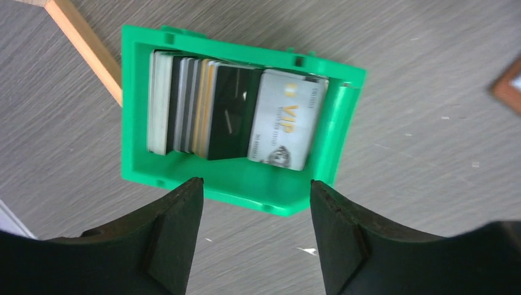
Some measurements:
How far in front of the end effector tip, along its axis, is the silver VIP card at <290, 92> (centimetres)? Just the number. 11.0
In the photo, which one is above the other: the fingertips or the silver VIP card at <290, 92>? the silver VIP card at <290, 92>
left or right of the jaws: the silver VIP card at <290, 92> right
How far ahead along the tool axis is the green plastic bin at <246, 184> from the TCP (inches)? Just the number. 1.7
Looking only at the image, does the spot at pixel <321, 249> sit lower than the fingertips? yes
